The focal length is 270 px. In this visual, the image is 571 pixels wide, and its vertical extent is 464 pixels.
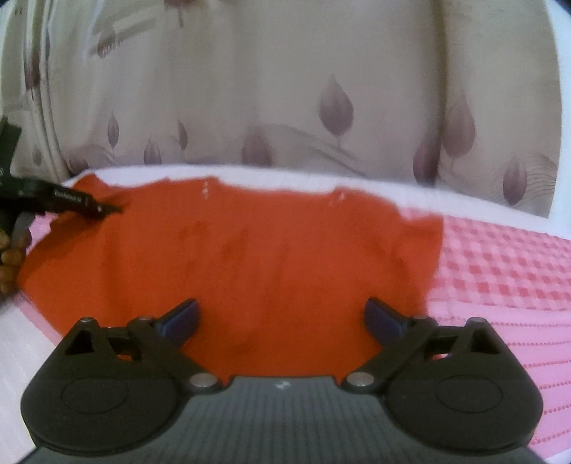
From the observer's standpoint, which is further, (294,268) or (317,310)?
(294,268)

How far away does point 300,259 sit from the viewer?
8.05 inches

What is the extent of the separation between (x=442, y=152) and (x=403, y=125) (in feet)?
0.229

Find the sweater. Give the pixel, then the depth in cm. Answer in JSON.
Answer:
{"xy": [267, 242], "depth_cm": 22.8}

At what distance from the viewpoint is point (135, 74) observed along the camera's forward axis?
1.333ft

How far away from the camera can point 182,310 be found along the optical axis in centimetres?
10.8

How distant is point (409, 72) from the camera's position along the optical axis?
0.950 ft

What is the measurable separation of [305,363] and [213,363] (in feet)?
0.162

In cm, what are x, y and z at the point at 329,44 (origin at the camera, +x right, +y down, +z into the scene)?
(6.4, -28.0, 30.3)

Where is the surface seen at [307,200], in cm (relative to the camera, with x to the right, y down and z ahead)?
(2.6, -4.5, 30.4)

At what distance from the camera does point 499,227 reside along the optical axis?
0.261 m

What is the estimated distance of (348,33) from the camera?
0.285 meters

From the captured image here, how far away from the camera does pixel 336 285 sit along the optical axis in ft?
0.579

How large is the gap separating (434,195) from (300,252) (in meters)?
0.243

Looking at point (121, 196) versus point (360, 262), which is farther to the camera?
point (121, 196)

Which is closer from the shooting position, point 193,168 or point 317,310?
point 317,310

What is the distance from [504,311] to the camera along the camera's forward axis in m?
0.153

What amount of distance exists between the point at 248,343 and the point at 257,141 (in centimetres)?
35.8
